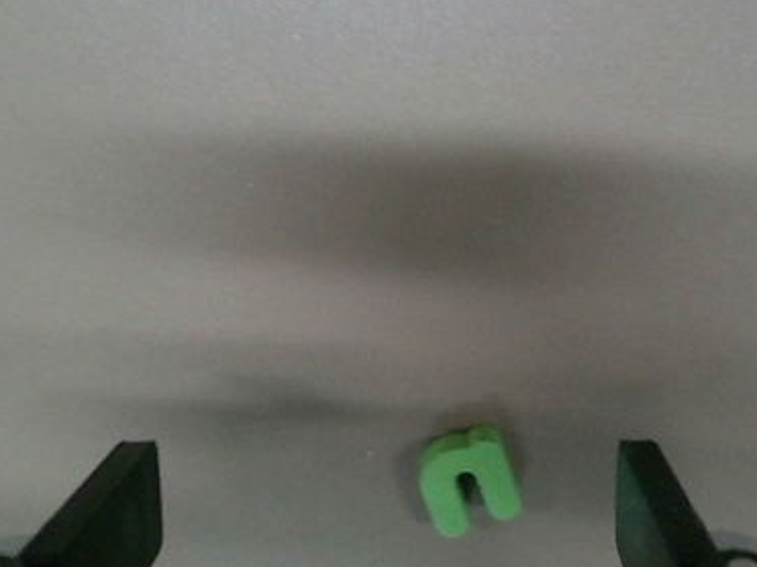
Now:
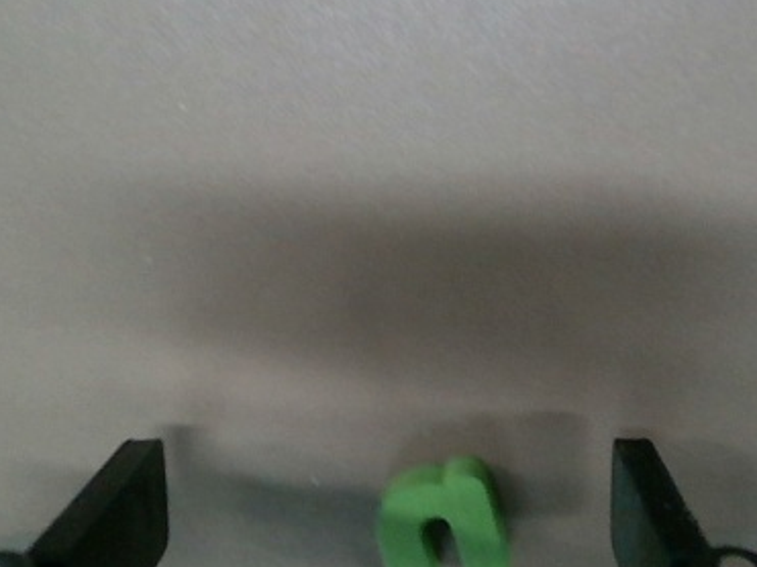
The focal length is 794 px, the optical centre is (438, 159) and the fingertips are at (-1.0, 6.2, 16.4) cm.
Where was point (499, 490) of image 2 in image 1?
[510, 448]
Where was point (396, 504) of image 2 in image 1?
[434, 464]
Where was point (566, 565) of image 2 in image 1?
[567, 504]
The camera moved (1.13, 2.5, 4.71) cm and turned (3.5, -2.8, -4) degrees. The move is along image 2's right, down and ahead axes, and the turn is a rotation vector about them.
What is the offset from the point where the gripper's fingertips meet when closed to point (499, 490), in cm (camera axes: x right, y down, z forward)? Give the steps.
Same point in image 1: (510, 448)
Lens distortion: small
Corrected for the turn = (510, 448) rotated by (-3.5, 2.8, 4) degrees = (529, 512)
Shift in x = 529 − 499 = 30 px
Pixels from centre = 529 − 438 = 91 px
Depth = (focal length × move right − pixels from centre × move ahead) / shift = (794 × 1.13 − 91 × 4.71) / 30 = (897.22 − 428.61) / 30 = 468.61 / 30 = 15.6 cm
Right of the camera = (x − centre x) × depth / focal length = (499 − 438) × 15.6 / 794 = 1.2 cm
Down from the camera = (y − centre y) × depth / focal length = (490 − 159) × 15.6 / 794 = 6.5 cm
Offset = (right, down, depth) − fingertips = (1.2, 6.5, 15.6) − (-1.0, 6.2, 16.4) = (2.2, 0.3, -0.8) cm
If I closed now, would that point be between the fingertips? maybe
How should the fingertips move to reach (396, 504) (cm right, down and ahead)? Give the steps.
Same point in image 1: (434, 464)
Lens distortion: small
Corrected for the turn = (434, 464) rotated by (-3.5, 2.8, 4) degrees = (450, 521)
Shift in x = 450 − 396 = 54 px
Pixels from centre = 450 − 438 = 12 px
Depth = (focal length × move right − pixels from centre × move ahead) / shift = (794 × 1.13 − 12 × 4.71) / 54 = (897.22 − 56.52) / 54 = 840.7 / 54 = 15.6 cm
Right of the camera = (x − centre x) × depth / focal length = (396 − 438) × 15.6 / 794 = -0.8 cm
Down from the camera = (y − centre y) × depth / focal length = (504 − 159) × 15.6 / 794 = 6.8 cm
Offset = (right, down, depth) − fingertips = (-0.8, 6.8, 15.6) − (-1.0, 6.2, 16.4) = (0.2, 0.6, -0.8) cm
If I closed now, would that point be between the fingertips? yes
